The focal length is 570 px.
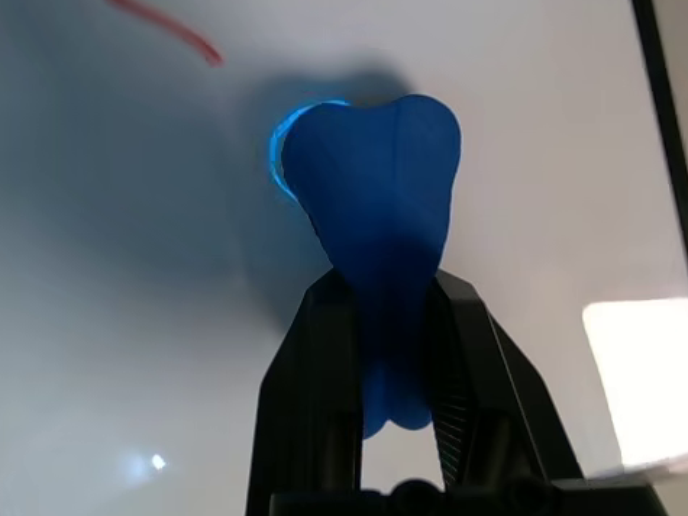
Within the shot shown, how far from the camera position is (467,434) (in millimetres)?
93

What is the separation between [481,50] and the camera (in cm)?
15.9

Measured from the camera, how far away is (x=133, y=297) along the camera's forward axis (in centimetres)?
17.8

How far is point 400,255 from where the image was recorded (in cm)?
12.5

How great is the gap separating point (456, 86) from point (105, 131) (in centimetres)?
9.9

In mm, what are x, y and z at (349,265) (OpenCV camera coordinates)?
(1, 2, 124)

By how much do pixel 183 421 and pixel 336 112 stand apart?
12.2cm

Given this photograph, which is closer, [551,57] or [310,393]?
[310,393]

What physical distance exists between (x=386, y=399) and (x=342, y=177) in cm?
5.2

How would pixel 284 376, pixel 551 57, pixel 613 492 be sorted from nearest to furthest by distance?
1. pixel 613 492
2. pixel 284 376
3. pixel 551 57

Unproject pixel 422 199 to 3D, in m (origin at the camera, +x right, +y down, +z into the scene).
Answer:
(0.017, -0.013, 0.125)

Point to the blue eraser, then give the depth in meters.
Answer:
(375, 203), 0.123 meters

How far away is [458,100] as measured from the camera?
0.532ft

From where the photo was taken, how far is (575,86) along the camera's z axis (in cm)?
16.3

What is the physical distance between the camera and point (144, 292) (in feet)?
0.58

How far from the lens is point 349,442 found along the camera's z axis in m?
0.08

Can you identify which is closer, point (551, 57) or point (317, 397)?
point (317, 397)

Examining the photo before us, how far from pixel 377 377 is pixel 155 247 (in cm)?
8.3
